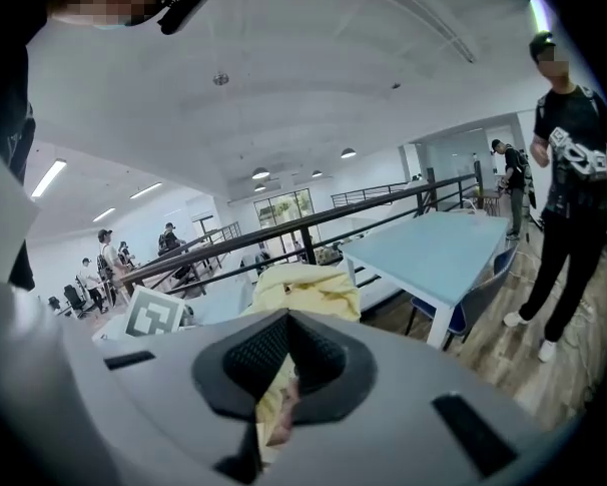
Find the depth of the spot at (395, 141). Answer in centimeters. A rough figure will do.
The z-distance from the camera to the spot at (395, 141) is 387 centimeters.
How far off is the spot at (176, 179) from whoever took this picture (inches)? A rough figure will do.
The spot at (176, 179) has a depth from the camera of 80 inches.
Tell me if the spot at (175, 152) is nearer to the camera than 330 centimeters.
yes
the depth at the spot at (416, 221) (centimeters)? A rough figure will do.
Looking through the camera, the spot at (416, 221) is about 117 centimeters away.
